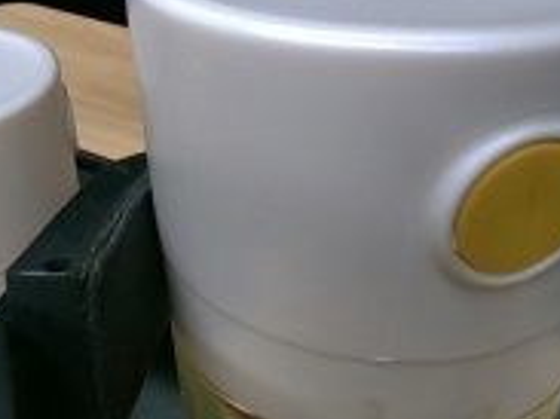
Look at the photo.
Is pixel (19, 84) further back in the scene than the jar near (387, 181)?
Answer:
yes
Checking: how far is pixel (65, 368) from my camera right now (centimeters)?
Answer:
about 7.0 centimeters
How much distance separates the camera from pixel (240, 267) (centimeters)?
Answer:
about 6.4 centimeters
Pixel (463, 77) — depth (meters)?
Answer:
about 0.048 meters
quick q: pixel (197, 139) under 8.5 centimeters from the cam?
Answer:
yes
